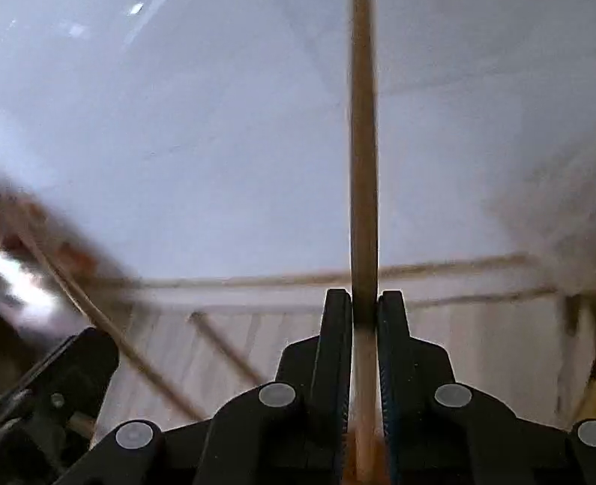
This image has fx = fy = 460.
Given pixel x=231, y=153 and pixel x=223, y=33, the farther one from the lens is pixel x=231, y=153.
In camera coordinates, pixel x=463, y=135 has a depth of 24.5 centimetres.
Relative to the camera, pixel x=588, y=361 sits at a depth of 21.2 centimetres.
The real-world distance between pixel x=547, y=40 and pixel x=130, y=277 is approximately 47.9 centimetres.
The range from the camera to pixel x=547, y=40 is 18.0 centimetres.
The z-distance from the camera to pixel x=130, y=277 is 51.3 centimetres.
